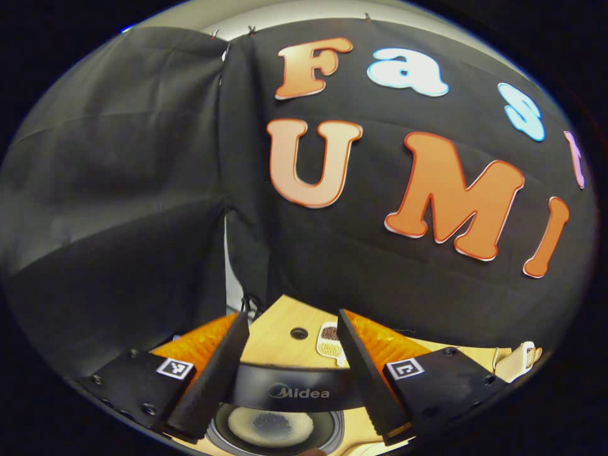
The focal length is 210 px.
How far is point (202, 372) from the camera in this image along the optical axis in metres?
0.06

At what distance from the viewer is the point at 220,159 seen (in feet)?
2.56

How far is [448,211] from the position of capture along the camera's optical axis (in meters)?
0.41

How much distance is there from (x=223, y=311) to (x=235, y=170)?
3.210ft

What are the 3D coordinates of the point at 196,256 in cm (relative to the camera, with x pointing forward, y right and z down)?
(77.2, -46.1, 13.7)

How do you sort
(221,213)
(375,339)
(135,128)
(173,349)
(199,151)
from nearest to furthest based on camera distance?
(173,349), (375,339), (135,128), (199,151), (221,213)

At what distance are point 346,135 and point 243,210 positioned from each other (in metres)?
0.57

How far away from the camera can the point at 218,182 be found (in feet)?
2.61

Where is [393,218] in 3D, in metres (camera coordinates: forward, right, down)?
(0.500, 0.238, -0.030)

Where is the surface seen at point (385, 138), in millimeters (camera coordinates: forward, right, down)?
(454, 217, -266)

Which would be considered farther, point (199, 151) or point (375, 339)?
point (199, 151)

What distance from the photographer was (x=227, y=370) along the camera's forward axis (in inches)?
3.07

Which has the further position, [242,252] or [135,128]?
[242,252]

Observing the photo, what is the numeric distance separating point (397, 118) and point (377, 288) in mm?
561

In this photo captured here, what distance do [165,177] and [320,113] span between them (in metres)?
0.56

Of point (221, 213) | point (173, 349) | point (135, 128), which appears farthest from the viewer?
point (221, 213)

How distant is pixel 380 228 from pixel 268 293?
0.79 meters

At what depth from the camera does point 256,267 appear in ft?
3.26

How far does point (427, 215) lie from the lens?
1.459ft

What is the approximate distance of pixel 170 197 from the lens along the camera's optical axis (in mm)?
578

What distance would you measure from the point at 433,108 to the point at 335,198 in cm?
42.2

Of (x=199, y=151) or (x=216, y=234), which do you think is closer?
(x=199, y=151)

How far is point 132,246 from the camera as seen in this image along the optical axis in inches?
18.25
